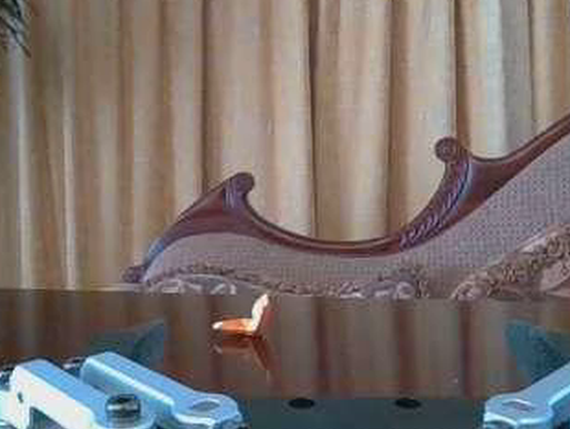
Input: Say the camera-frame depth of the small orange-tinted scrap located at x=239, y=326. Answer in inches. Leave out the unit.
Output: 22.1
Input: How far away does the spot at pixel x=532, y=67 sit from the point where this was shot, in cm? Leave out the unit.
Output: 224.6
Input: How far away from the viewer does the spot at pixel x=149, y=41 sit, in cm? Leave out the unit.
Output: 255.5
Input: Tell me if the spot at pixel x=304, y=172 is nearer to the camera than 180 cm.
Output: no
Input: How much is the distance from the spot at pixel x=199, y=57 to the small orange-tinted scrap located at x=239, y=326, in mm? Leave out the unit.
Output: 2070
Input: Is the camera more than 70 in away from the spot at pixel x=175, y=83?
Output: yes
